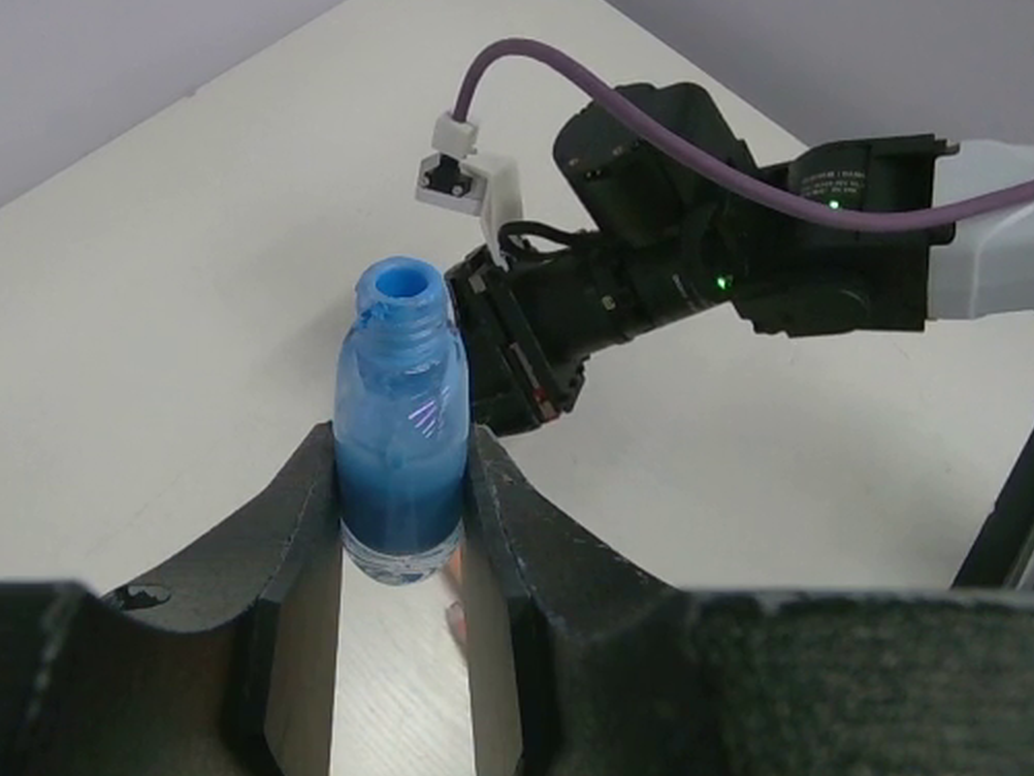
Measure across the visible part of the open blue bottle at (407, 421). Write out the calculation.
True size ≈ 1.9 cm
Endpoints: (335, 421), (469, 421)
Size in the image = 469 − 335 = 134 px
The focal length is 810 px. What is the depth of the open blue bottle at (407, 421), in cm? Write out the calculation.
Depth = focal length × true size / size in the image = 810 × 1.9 / 134 = 11.5 cm
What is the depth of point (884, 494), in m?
0.606
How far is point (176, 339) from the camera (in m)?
0.578
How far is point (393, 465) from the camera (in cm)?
11.2
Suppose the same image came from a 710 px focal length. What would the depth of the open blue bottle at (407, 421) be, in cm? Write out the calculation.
Depth = focal length × true size / size in the image = 710 × 1.9 / 134 = 10.1 cm
